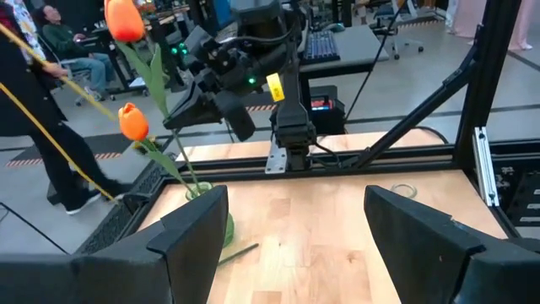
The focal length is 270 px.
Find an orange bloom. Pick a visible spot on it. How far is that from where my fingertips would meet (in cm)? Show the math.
Where the fingertips would meet: pixel (297, 202), depth ≈ 11.0 cm
Orange bloom: pixel (133, 122), depth ≈ 33.6 cm
Ahead = object depth − fingertip depth = 33.6 − 11.0 = 22.6 cm
Right of the fingertips ≈ -18.1 cm
Down from the fingertips ≈ -5.8 cm
Total distance = √(ahead² + right² + down²) = √(22.6² + (-18.1)² + (-5.8)²) = 29.5 cm
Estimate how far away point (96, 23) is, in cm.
366.3
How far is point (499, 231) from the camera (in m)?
0.460
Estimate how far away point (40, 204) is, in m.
2.346
